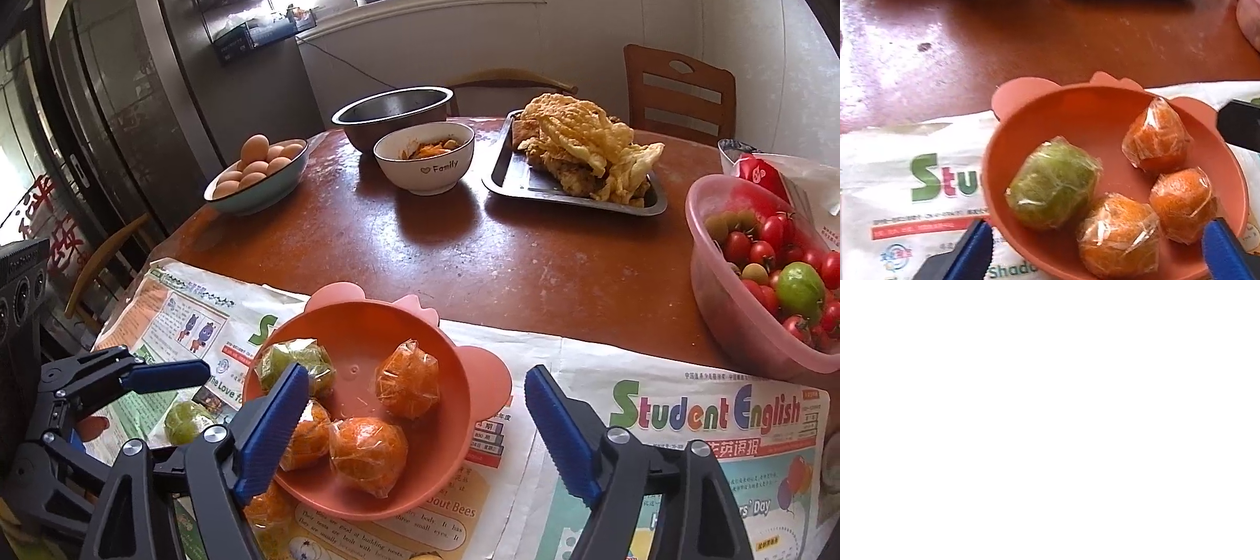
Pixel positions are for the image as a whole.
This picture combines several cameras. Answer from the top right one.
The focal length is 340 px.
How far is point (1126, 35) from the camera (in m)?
0.322
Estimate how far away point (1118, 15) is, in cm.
34.2
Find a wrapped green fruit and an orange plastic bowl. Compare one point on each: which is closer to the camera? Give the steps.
Wrapped green fruit: pixel (1052, 186), depth ≈ 15.7 cm
Orange plastic bowl: pixel (1114, 114), depth ≈ 23.2 cm
Compare the depths: 15.7 < 23.2
Answer: wrapped green fruit
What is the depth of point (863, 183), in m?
0.169
